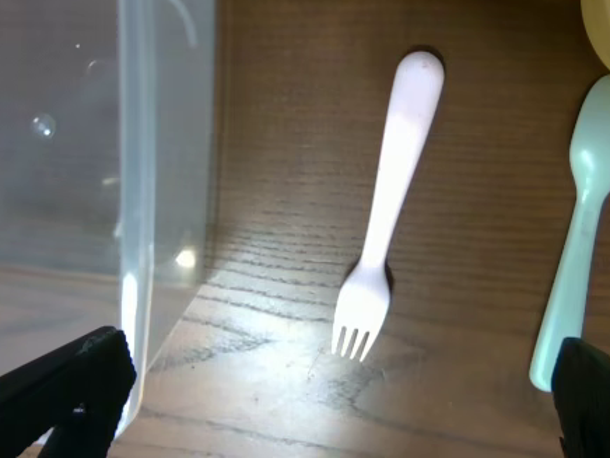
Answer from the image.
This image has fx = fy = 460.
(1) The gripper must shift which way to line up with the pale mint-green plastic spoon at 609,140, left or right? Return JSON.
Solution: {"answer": "right"}
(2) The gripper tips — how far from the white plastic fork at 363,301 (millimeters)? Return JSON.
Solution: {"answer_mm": 133}
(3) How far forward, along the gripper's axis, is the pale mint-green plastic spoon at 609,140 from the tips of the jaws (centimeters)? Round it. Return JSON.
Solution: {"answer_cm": 13}
